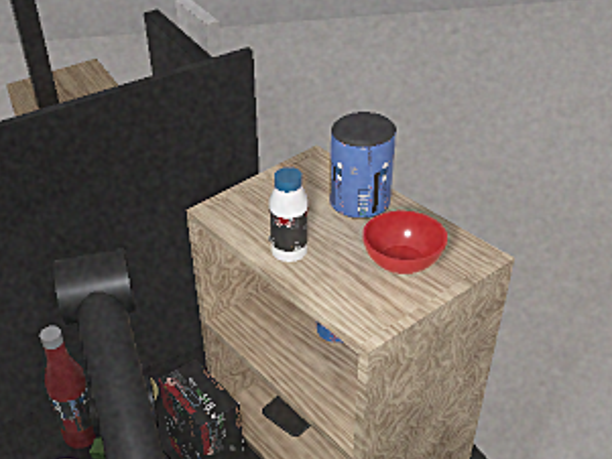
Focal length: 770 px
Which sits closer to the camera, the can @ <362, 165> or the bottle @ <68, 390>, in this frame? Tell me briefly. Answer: I'd say the can.
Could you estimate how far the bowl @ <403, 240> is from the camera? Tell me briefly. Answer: Its depth is about 0.926 m.
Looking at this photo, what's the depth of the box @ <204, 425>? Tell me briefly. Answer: Maybe 1.018 m.
